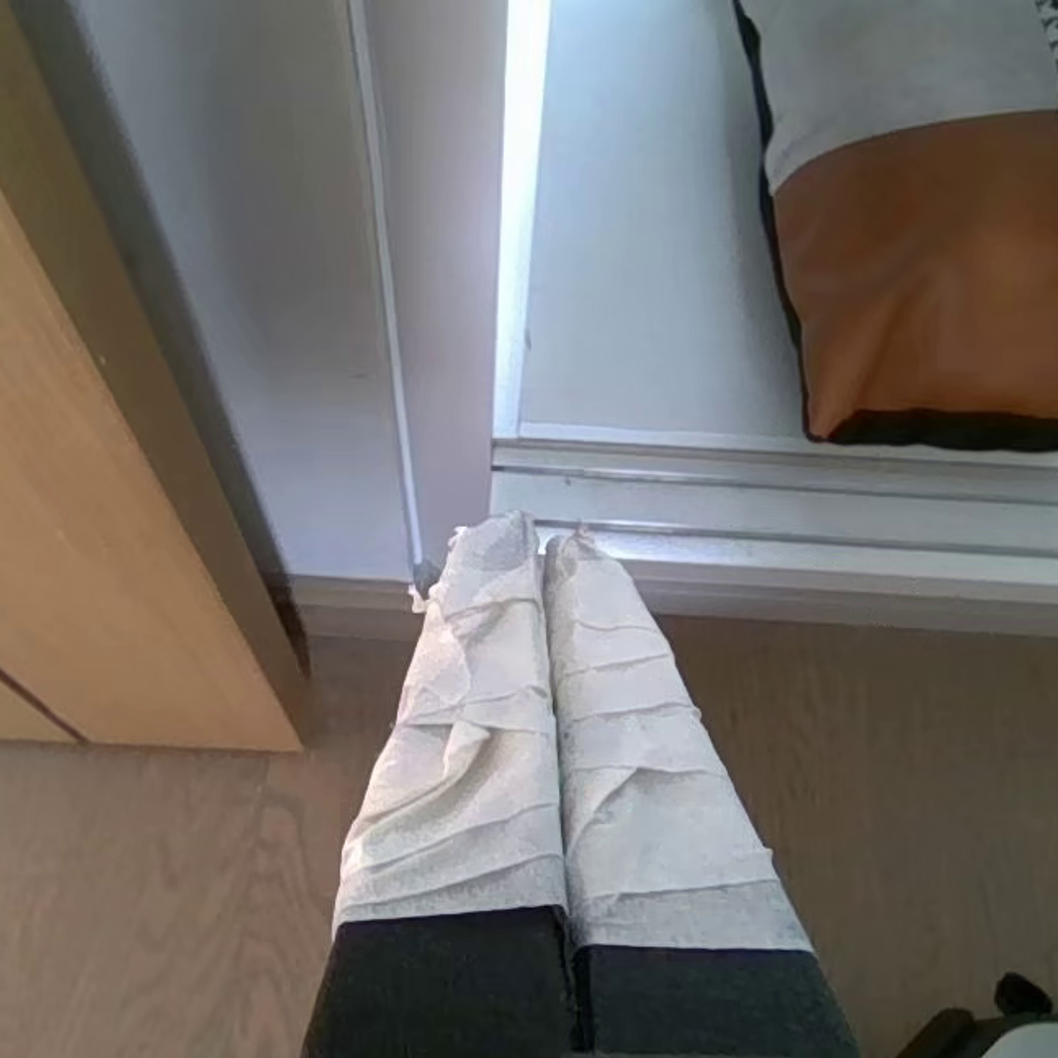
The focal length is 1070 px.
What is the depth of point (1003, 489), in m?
0.748
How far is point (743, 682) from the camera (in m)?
0.771
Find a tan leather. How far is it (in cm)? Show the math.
Pixel: (931, 218)
Edge pixels: (924, 126), (950, 411)
Apparent size = sqrt((950 - 924)^2 + (411 - 126)^2) = 286 px
True size: about 19.5 cm
Distance = focal length * true size / apparent size = 1070 * 19.5 / 286 = 73.0 cm
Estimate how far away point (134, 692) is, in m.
0.618
